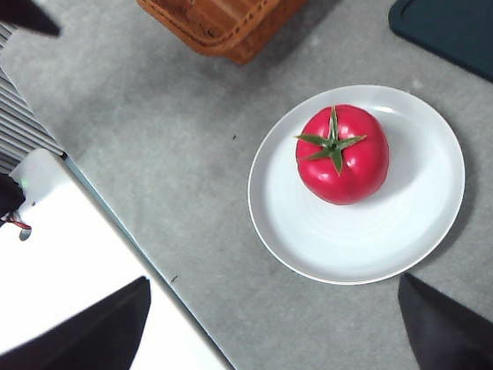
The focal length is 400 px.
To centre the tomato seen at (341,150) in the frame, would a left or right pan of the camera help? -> right
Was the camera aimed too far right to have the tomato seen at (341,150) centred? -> no
